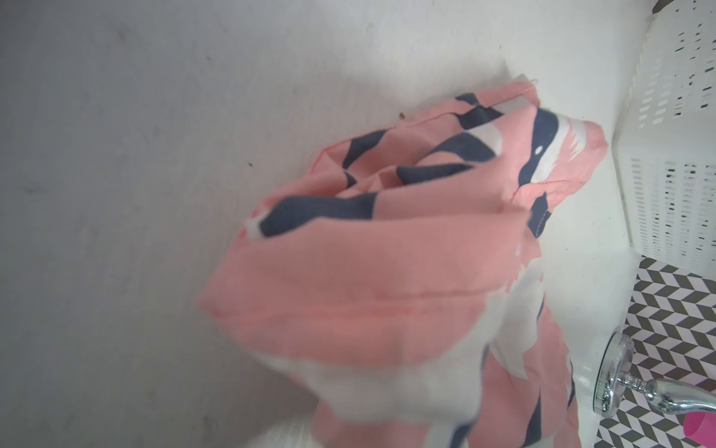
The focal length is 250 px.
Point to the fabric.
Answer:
(387, 271)

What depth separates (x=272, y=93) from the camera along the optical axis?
0.076m

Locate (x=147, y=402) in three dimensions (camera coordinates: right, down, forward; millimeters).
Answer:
(-59, 43, 66)

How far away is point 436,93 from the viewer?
0.374 ft

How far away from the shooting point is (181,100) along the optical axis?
0.063 metres

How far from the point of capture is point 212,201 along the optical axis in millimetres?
70

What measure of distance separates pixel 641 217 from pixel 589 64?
0.805 ft

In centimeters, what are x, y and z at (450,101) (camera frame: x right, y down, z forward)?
(3.5, -5.1, 10.6)

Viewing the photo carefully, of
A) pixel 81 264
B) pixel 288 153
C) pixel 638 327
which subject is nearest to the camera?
pixel 81 264

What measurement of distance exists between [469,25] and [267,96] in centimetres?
10.8

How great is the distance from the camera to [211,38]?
6.6 cm

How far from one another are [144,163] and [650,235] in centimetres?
54.9

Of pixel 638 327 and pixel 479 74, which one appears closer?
pixel 479 74

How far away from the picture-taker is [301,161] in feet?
0.272

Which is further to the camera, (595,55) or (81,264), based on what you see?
(595,55)

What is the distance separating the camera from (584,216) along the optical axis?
0.265 metres

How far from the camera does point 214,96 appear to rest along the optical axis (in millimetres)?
67
